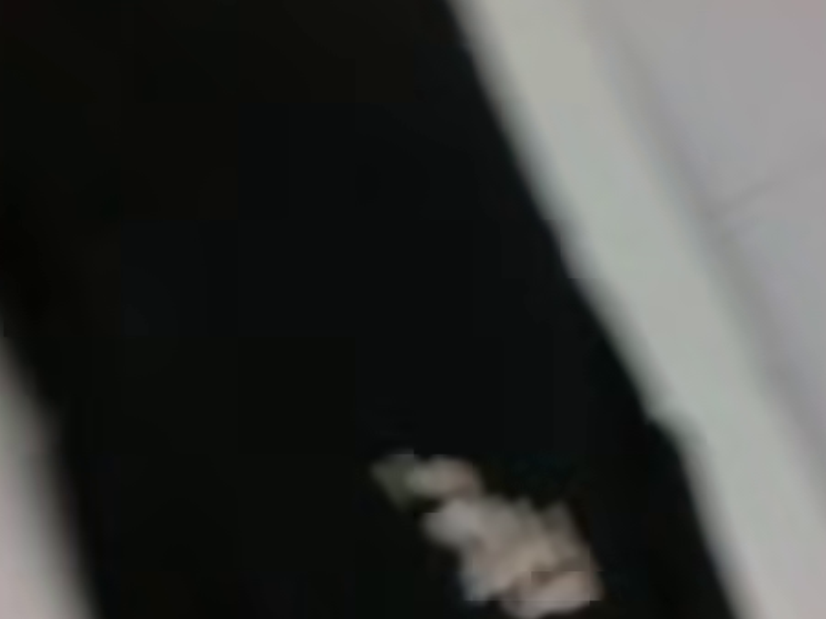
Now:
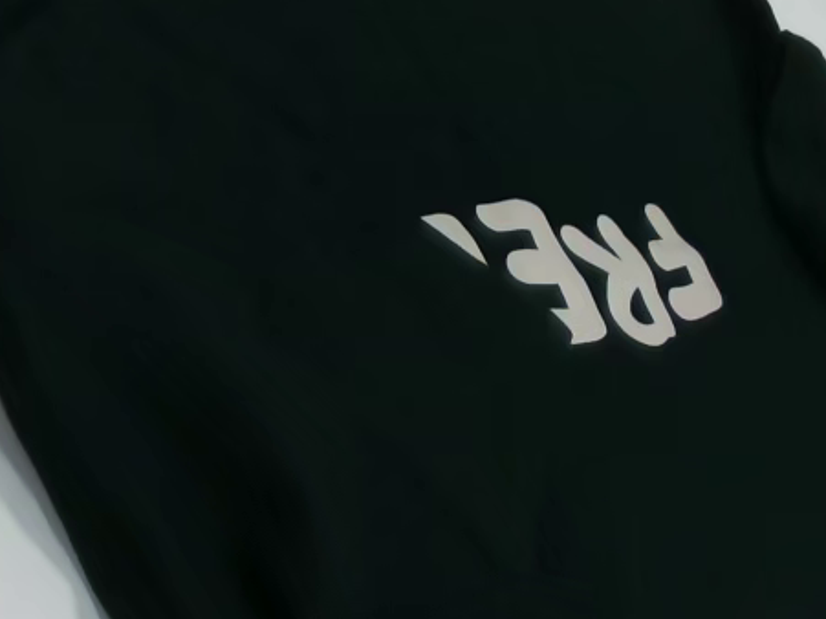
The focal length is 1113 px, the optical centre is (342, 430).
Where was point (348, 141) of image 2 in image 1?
[314, 381]
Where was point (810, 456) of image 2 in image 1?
out of view
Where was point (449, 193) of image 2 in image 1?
[378, 446]
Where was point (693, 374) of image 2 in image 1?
out of view
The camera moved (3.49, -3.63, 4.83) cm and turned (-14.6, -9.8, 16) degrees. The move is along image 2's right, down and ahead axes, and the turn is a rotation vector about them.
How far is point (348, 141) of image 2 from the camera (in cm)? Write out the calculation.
In image 1: (314, 381)
Lens distortion: small
Without the rotation = (314, 381) rotated by (14.6, 9.8, -16) degrees = (453, 71)
Disparity in x = 453 - 348 = 105 px
Pixels from centre = 453 - 342 = 111 px
Depth = (focal length * move right - pixels from centre * move ahead) / disparity = (1113 * 3.49 - 111 * 4.83) / 105 = (3884.37 - 536.13) / 105 = 3348.24 / 105 = 31.9 cm
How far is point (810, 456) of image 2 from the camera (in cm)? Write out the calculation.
In image 1: out of view, so can't triangulate
Estimated depth: about 38.4 cm
